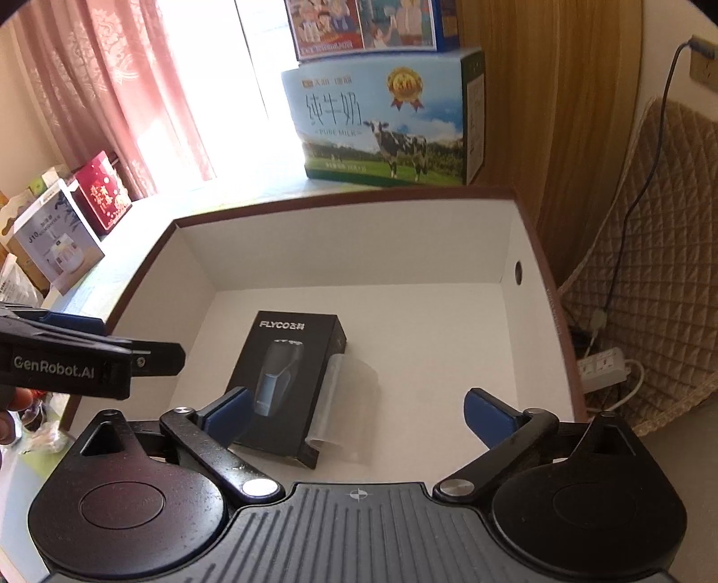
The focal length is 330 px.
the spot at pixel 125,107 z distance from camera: 1107 mm
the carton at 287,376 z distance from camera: 258 mm
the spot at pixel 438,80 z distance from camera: 316 mm
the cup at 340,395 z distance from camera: 245 mm
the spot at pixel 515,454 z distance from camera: 66 mm
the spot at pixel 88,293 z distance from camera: 478 mm
